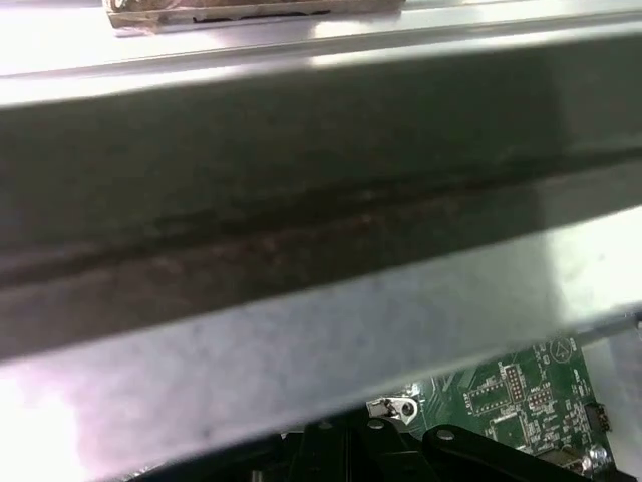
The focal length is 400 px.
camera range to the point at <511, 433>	7.1 in
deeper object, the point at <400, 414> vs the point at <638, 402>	the point at <638, 402>
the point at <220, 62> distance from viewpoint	8.0 in
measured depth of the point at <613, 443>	7.5 in
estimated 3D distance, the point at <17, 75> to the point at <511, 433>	11.1 in
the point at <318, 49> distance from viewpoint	8.5 in
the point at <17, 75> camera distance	7.2 in
